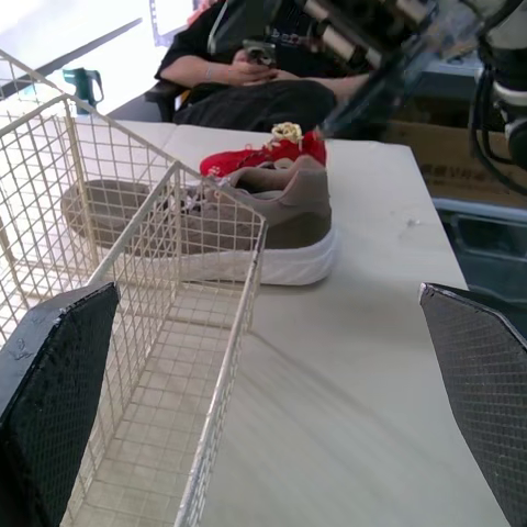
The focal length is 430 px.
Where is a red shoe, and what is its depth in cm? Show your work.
Pixel: (288, 143)
Endpoints: (212, 155), (322, 142)
Span in the image = sqrt((322 - 212)^2 + (155 - 142)^2) = 111 px
Real span: about 14.1 cm
Depth = focal length * real span / span in the image = 430 * 14.1 / 111 = 54.6 cm
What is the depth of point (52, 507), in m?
0.066
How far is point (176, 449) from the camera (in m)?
0.277
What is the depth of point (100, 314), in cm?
8.9
